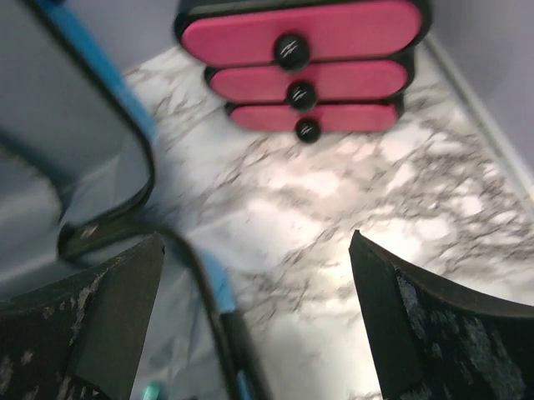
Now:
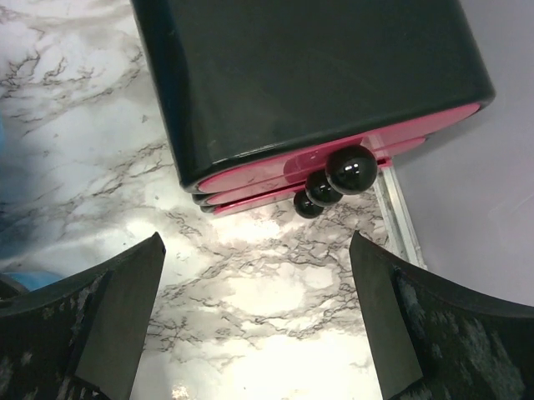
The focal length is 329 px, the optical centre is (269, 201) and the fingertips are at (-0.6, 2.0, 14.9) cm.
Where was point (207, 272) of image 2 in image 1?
[321, 235]
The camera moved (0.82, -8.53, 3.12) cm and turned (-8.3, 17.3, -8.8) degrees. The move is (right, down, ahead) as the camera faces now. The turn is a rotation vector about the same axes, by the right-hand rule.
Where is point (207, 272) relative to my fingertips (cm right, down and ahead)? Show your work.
In image 1: (321, 235)
Lens distortion: small
Corrected for the turn = (321, 235) rotated by (8.3, -17.3, 8.8) degrees = (219, 187)
Disparity in y = 187 - 272 = -85 px
Pixels from centre = 187 - 201 = -14 px
Depth = (focal length × move down - pixels from centre × move ahead) / disparity = (329 × (-8.53) - (-14) × 3.12) / (-85) = (-2806.37 - (-43.68)) / (-85) = -2762.69 / (-85) = 32.5 cm
Right of the camera = (x - centre x) × depth / focal length = (207 - 269) × 32.5 / 329 = -6.1 cm
Down from the camera = (y - centre y) × depth / focal length = (272 - 201) × 32.5 / 329 = 7.0 cm
Offset = (right, down, depth) - fingertips = (-6.1, 7.0, 32.5) - (-0.6, 2.0, 14.9) = (-5.5, 5.0, 17.6) cm
If I closed now, would that point be between the fingertips? no
